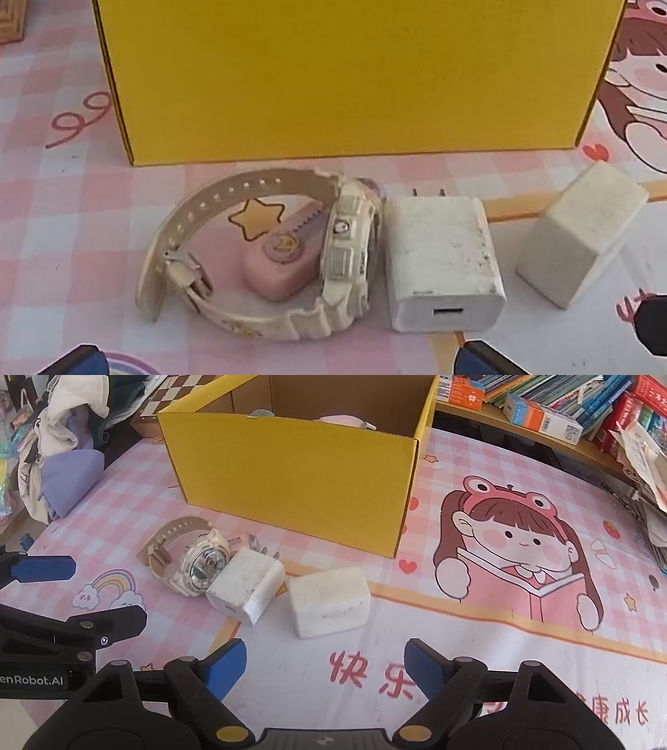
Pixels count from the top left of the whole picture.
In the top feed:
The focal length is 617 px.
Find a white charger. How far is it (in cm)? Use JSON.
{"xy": [439, 264], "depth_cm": 22.8}
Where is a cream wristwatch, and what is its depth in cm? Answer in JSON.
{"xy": [345, 248], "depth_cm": 21.1}
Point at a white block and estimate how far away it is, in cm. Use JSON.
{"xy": [580, 243], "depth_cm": 21.8}
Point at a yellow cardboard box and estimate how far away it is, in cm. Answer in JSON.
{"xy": [356, 44], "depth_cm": 25.8}
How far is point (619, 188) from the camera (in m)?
0.237
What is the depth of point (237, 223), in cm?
27.8
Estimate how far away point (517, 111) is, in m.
0.289
